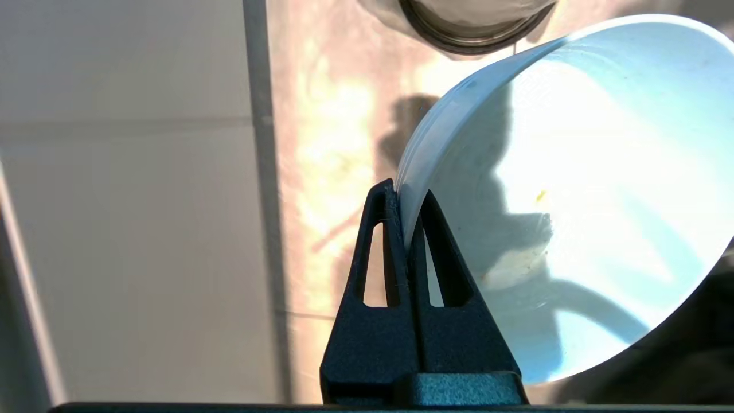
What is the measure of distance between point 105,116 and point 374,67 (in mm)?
380

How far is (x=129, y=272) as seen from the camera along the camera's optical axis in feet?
1.080

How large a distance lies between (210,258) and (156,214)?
0.098 metres

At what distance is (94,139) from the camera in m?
0.293

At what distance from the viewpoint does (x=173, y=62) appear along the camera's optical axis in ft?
1.231

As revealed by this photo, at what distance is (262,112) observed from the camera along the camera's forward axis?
0.628m

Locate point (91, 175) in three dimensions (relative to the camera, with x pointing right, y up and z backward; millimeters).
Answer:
(-216, 29, -291)

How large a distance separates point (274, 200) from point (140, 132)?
333 mm

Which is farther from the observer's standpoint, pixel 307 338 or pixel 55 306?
pixel 307 338

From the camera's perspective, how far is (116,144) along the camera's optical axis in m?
0.312

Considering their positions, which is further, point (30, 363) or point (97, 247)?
point (97, 247)

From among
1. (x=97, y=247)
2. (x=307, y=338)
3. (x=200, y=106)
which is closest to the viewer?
(x=97, y=247)

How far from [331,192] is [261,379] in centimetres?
31.2

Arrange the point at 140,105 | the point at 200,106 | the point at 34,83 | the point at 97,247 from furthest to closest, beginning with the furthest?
the point at 200,106 → the point at 140,105 → the point at 97,247 → the point at 34,83

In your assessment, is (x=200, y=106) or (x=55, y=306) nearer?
(x=55, y=306)

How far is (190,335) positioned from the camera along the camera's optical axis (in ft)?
1.342

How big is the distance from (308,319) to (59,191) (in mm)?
501

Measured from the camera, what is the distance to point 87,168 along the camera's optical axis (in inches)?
11.33

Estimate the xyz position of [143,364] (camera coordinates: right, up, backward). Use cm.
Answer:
(-20.8, -14.2, -34.5)

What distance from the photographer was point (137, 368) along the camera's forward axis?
1.113 ft

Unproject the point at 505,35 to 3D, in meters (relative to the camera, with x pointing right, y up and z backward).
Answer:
(0.192, 0.245, -0.518)

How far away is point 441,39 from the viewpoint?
53.4cm

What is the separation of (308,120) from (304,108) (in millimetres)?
21
